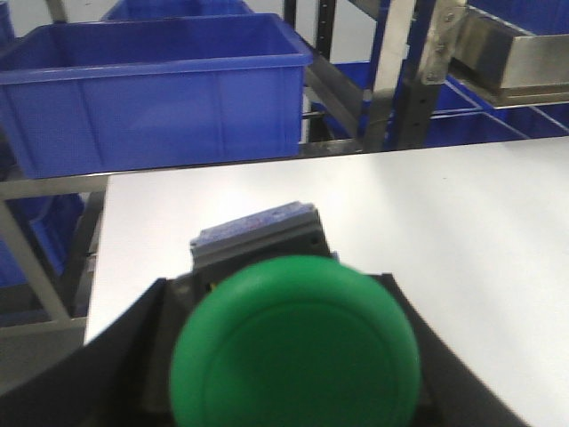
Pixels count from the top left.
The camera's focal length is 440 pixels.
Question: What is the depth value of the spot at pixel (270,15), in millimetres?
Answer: roughly 916 mm

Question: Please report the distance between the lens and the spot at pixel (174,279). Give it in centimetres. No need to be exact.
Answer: roughly 12 cm

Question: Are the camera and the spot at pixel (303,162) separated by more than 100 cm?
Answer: no

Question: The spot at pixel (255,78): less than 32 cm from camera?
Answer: no

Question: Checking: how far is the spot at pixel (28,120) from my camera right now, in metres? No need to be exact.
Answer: roughly 0.65 m

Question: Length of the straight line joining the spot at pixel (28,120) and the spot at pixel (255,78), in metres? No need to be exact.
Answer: roughly 0.34 m

